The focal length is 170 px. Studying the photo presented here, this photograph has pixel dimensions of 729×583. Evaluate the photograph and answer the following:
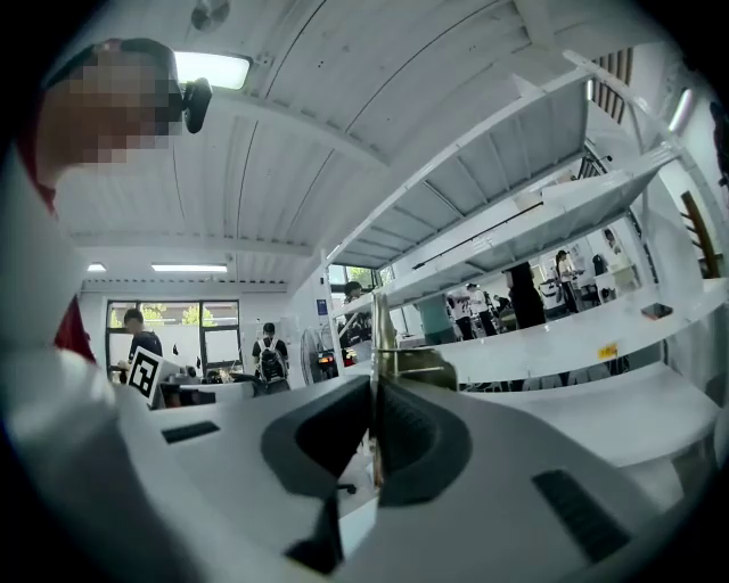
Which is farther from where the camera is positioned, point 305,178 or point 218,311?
point 218,311

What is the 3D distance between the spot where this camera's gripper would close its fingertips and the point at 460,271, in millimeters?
891

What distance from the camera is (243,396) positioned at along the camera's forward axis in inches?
6.70

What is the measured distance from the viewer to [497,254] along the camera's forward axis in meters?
0.651

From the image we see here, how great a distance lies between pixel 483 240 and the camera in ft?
1.616

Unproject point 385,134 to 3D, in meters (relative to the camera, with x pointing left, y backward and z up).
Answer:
(-0.141, -1.283, 1.458)

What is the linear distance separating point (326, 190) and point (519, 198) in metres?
6.076

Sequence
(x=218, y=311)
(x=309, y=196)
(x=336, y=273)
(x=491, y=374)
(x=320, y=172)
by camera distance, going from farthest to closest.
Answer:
(x=336, y=273)
(x=218, y=311)
(x=309, y=196)
(x=320, y=172)
(x=491, y=374)

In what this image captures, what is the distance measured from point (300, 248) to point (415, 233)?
7.194 feet

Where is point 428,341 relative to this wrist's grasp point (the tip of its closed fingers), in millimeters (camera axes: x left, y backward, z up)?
(-697, -1820, -556)

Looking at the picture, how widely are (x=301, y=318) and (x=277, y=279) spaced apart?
114.4cm

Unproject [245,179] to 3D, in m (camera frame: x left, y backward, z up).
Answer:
(1.285, -1.346, 1.136)

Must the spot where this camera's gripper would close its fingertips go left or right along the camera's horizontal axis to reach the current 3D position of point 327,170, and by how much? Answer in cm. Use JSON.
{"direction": "left", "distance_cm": 44.6}

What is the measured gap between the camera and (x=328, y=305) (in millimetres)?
1286

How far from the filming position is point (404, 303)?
1472mm

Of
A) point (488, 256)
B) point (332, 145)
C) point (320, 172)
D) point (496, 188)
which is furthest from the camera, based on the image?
point (320, 172)

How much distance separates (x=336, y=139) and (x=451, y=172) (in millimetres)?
1003

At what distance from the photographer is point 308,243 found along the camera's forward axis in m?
2.802

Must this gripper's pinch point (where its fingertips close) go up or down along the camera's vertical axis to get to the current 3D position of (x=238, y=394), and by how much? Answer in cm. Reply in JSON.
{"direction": "down", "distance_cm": 8.2}

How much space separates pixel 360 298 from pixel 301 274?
2.749 meters

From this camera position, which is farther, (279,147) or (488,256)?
(279,147)

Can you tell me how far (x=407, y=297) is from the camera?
1.347 m

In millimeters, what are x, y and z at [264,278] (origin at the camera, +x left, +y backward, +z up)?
(2521, -3702, 271)

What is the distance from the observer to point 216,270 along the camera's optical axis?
6.802 feet

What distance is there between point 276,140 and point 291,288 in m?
3.413

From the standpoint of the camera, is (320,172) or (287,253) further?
(287,253)

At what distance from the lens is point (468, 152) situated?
0.550 metres
